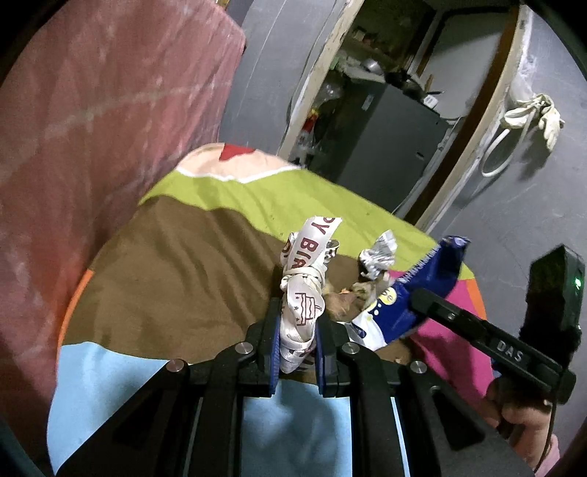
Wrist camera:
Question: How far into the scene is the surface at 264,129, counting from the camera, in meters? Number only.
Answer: 0.616

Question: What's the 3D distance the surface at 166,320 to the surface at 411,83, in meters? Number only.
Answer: 1.488

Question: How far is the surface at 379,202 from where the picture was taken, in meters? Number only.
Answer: 1.236

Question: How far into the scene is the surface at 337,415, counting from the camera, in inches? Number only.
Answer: 4.2

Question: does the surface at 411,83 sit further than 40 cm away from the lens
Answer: yes

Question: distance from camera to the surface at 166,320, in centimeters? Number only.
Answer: 11.2

